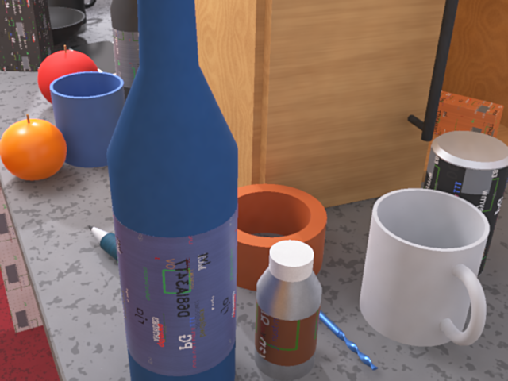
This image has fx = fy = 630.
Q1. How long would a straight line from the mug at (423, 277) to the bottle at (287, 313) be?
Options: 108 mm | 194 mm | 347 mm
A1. 108 mm

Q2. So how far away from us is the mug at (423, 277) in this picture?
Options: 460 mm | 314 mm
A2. 460 mm

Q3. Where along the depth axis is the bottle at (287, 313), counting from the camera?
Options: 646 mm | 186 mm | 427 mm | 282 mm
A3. 427 mm

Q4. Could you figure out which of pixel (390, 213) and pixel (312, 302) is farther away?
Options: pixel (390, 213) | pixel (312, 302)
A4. pixel (390, 213)

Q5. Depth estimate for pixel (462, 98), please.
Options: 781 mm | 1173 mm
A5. 781 mm

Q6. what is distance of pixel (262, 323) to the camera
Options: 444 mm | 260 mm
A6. 444 mm

